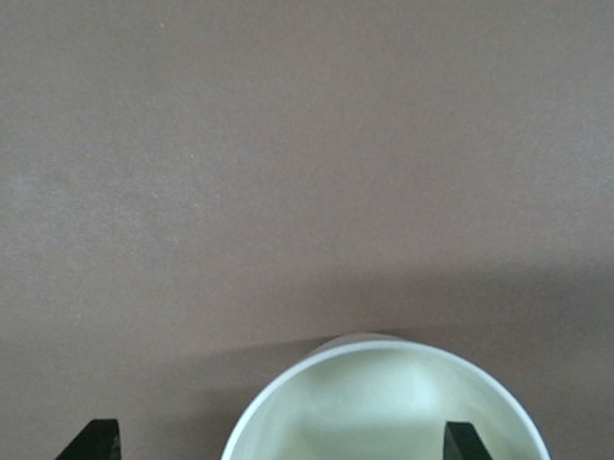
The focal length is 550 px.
Prompt: What depth would a depth sensor at the camera report for the point at (125, 58)?
Response: 0.211 m

Prompt: Please estimate how far the point at (543, 338) lies from the point at (179, 37).
Response: 0.178 m

Prompt: Calculate the distance from the point at (125, 58) to the point at (565, 75).
Response: 0.166 m

Prompt: Report the depth value at the point at (543, 338).
Response: 0.202 m

